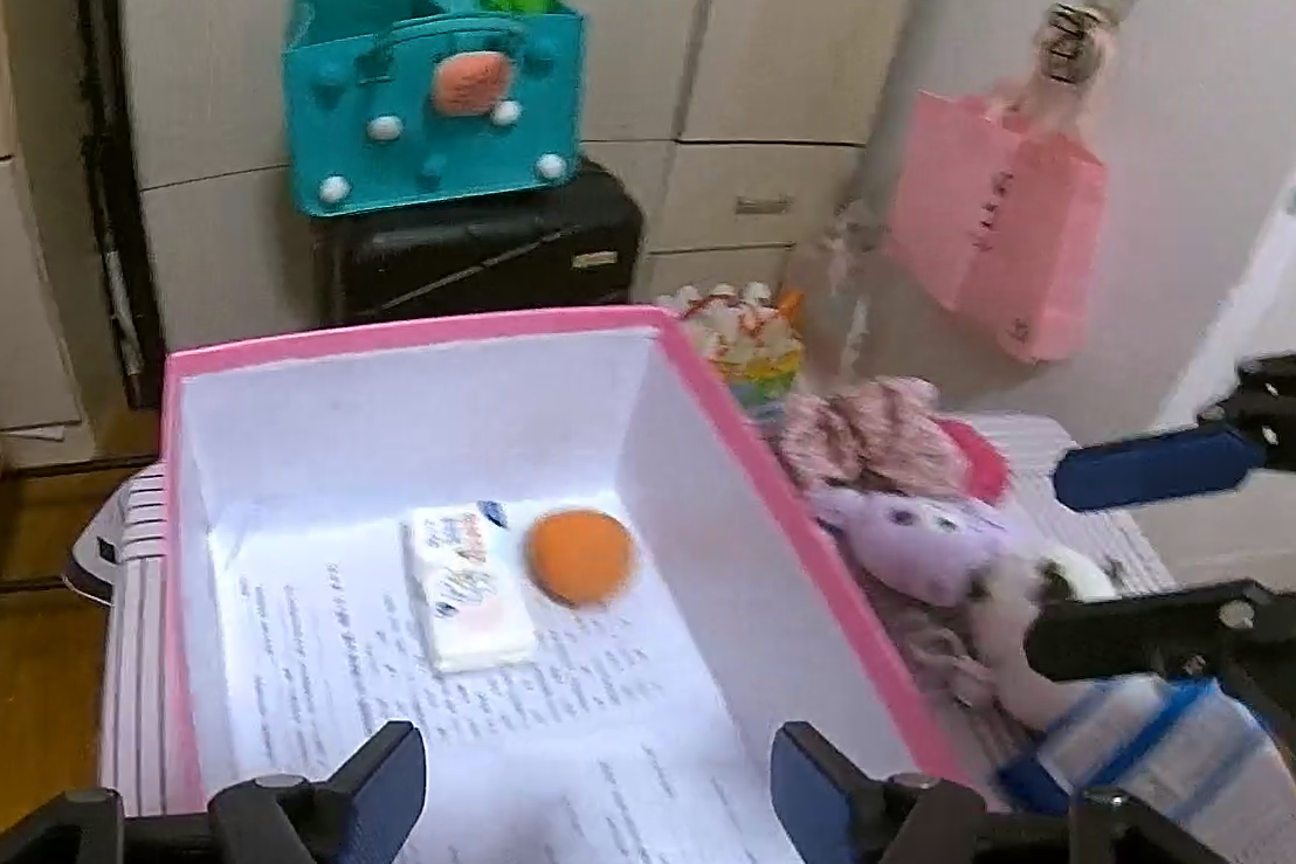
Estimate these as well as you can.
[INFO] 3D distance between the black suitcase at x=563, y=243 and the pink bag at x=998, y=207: 52.6 centimetres
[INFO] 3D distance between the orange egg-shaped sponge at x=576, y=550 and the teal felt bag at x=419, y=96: 56.9 centimetres
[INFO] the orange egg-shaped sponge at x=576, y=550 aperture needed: 4.5 centimetres
